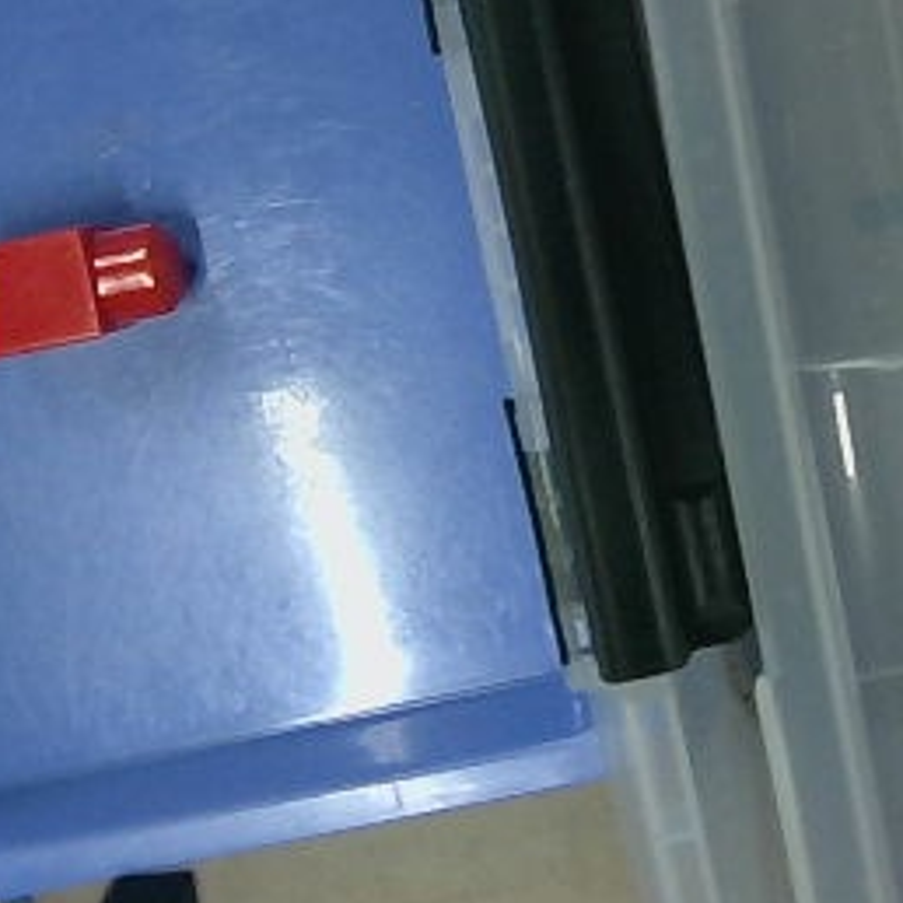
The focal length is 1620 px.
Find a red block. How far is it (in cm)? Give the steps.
Pixel: (75, 281)
Edge pixels: (62, 228), (85, 338)
Span in the image = sqrt((85 - 62)^2 + (338 - 228)^2) = 112 px
True span ≈ 3.1 cm
Depth = focal length * true span / span in the image = 1620 * 3.1 / 112 = 44.8 cm
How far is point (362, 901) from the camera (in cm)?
48.7
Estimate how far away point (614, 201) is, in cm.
30.1
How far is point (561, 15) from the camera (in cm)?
29.9
